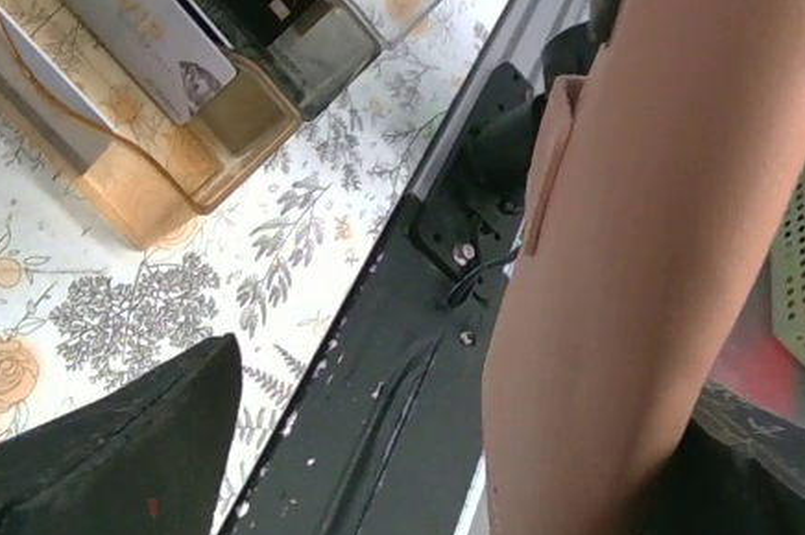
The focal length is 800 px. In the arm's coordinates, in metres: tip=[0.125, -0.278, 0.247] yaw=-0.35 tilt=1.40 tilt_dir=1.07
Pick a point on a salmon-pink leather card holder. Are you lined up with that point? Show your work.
Salmon-pink leather card holder: at (650, 268)
Where the gripper would land if it went straight down: (34, 509)
Offset right in the picture ≈ -0.022 m, ignoring height (the point only appears right of the landing spot because of the viewpoint)
Offset up in the picture ≈ -0.012 m, ignoring height (the point only appears above the landing spot because of the viewpoint)
Picture right, in the arm's axes = (cos(yaw), sin(yaw)) = (cos(-0.35), sin(-0.35)) = (0.939, -0.343)
Picture up, in the arm's axes = (-sin(yaw), cos(yaw)) = (0.343, 0.939)
Move = offset right × picture right + offset up × picture up = -0.022 × (0.939, -0.343) + (-0.012) × (0.343, 0.939) = (-0.025, -0.004) m
Goal = tip + move = (0.125, -0.278) + (-0.025, -0.004) = (0.100, -0.282) m
Length of the move = √((-0.025)² + (-0.004)²) = 0.025 m
Lined up (within 0.02 m)? 0.025 ≥ 0.02, so no
